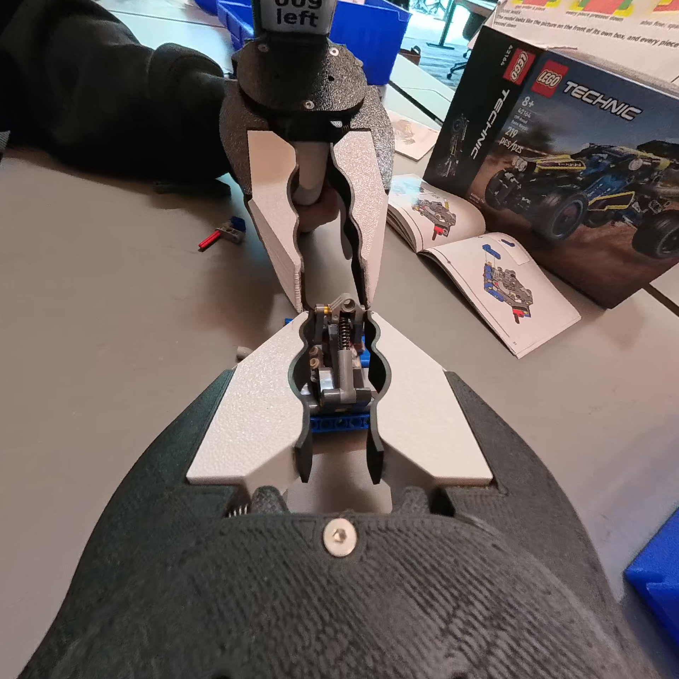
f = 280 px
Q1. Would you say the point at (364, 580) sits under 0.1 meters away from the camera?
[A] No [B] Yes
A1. [B] Yes

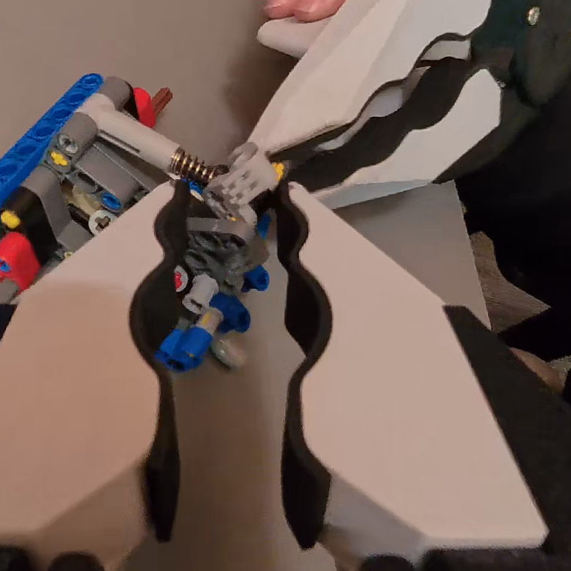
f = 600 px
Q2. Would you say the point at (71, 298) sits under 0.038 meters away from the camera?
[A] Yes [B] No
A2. [B] No

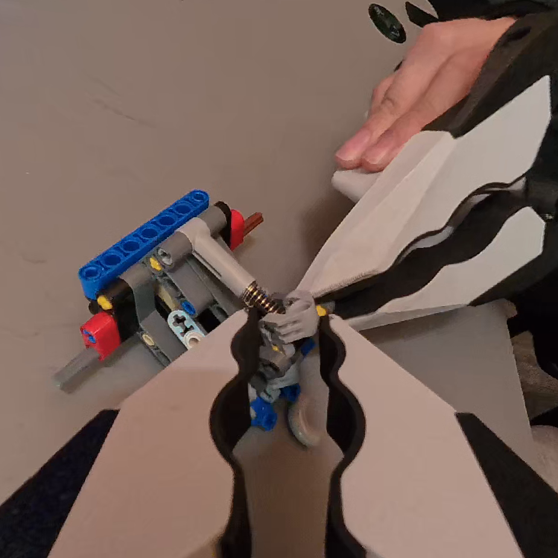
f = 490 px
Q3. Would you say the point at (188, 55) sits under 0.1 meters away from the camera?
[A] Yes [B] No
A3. [B] No

